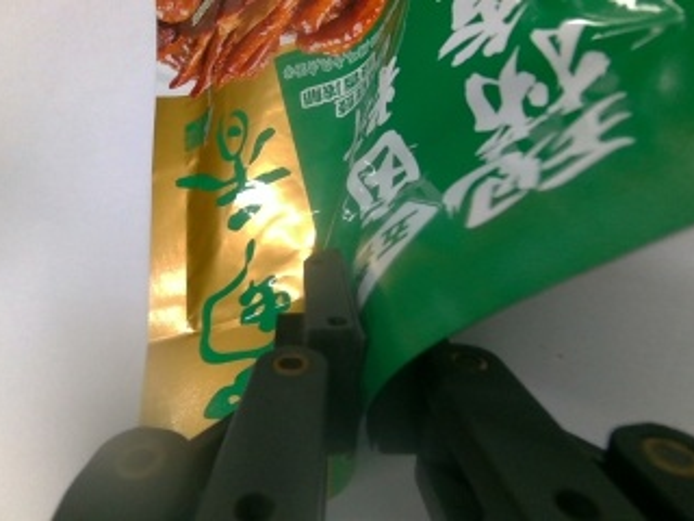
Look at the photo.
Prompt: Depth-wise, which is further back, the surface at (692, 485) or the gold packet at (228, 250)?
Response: gold packet at (228, 250)

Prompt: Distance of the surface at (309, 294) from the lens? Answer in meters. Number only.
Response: 0.086

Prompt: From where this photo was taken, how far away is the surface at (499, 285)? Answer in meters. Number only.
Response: 0.063

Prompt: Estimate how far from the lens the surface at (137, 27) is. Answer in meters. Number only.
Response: 0.213

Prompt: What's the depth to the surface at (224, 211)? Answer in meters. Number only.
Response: 0.145

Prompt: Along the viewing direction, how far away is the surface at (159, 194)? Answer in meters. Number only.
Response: 0.161

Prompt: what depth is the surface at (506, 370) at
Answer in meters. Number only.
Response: 0.074

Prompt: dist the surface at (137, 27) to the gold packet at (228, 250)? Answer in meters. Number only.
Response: 0.144

